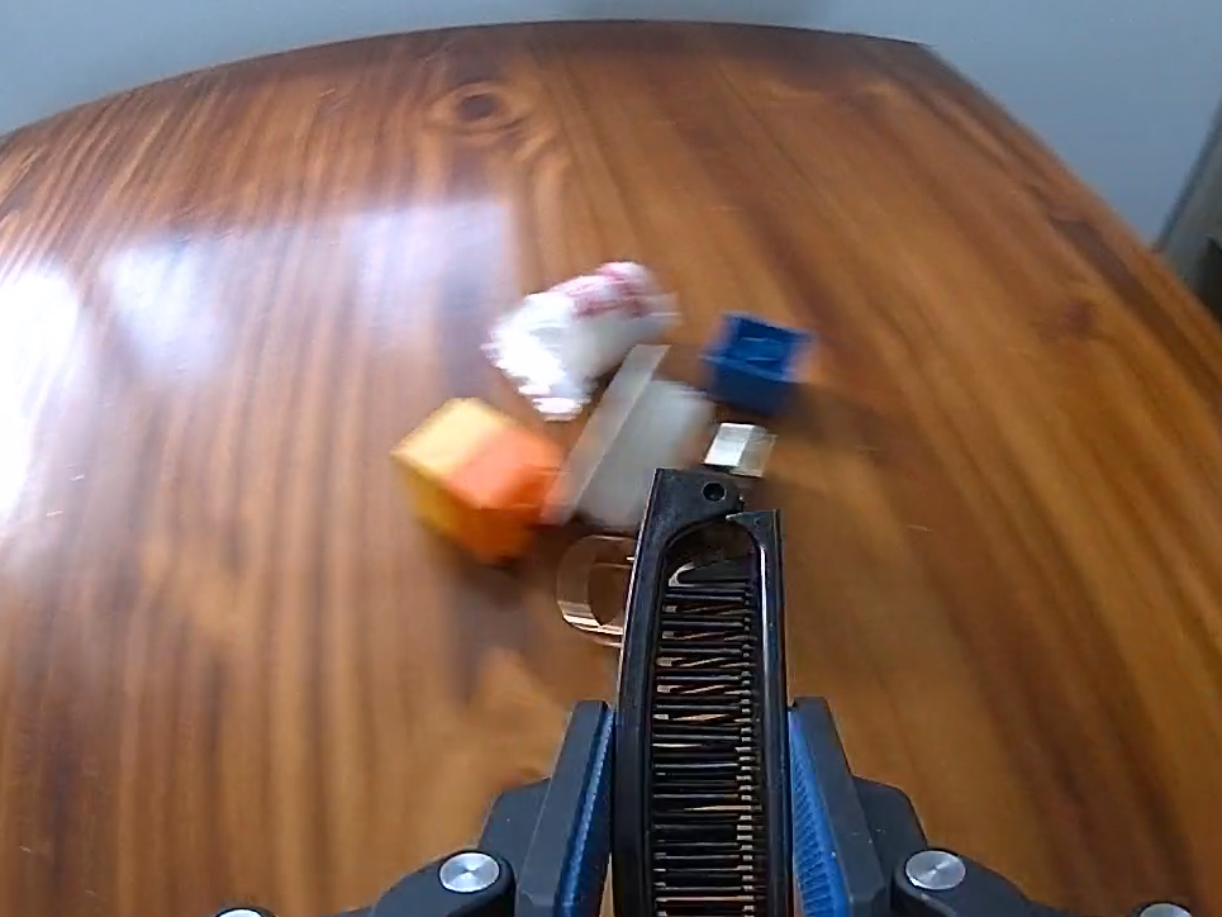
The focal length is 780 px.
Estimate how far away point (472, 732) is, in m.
0.218
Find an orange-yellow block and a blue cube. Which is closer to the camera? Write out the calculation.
Orange-yellow block: pixel (475, 475), depth ≈ 23.3 cm
Blue cube: pixel (750, 361), depth ≈ 29.7 cm
Compare the depths: 23.3 < 29.7
Closer to the camera: orange-yellow block
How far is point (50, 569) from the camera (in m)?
0.224
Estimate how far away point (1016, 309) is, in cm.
38.1
